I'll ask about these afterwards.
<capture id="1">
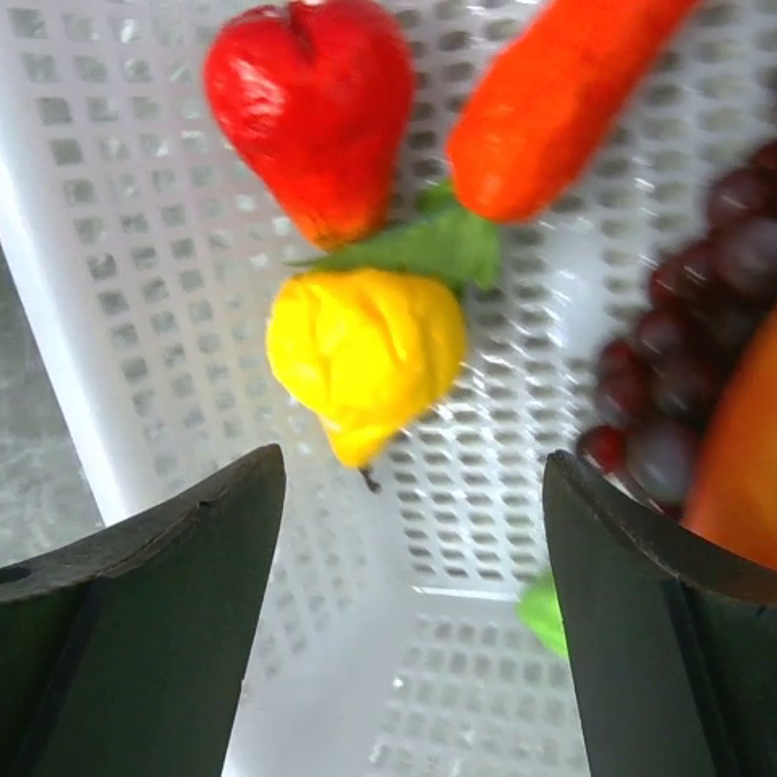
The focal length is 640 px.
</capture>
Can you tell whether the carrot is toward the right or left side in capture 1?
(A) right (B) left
A
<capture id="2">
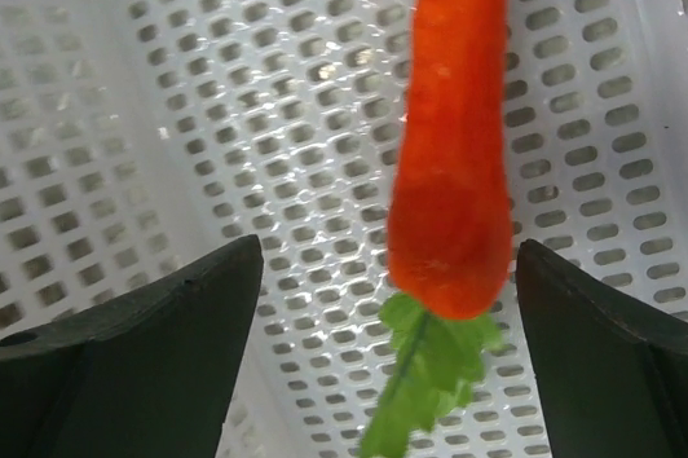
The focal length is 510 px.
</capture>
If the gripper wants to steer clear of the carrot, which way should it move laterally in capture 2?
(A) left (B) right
A
